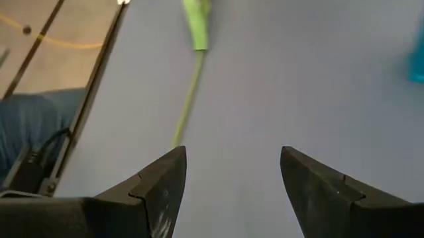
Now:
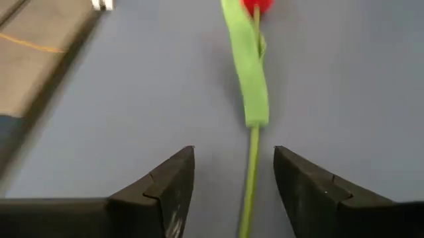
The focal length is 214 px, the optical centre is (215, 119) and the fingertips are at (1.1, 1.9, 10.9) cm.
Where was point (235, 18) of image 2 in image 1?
[190, 3]
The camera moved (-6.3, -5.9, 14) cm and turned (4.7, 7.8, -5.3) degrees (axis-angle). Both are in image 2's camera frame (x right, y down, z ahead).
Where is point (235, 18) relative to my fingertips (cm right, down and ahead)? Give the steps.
Match in image 1: (190, 3)
Lens distortion: small
Corrected for the turn = (190, 3) rotated by (-4.7, -7.8, 5.3) degrees = (171, 20)
Parallax in x = 171 - 235 = -64 px
Pixels from centre = 171 - 215 = -44 px
Depth = (focal length * move right - pixels from centre * move ahead) / parallax = (214 * (-6.3) - (-44) * 14) / (-64) = (-1348.2 - (-616)) / (-64) = -732.2 / (-64) = 11.4 cm
Right of the camera = (x - centre x) * depth / focal length = (235 - 215) * 11.4 / 214 = 1.1 cm
Down from the camera = (y - centre y) * depth / focal length = (18 - 119) * 11.4 / 214 = -5.4 cm
Offset = (right, down, depth) - fingertips = (1.1, -5.4, 11.4) - (1.1, 1.9, 10.9) = (0.0, -7.3, 0.5) cm
Between the fingers? no
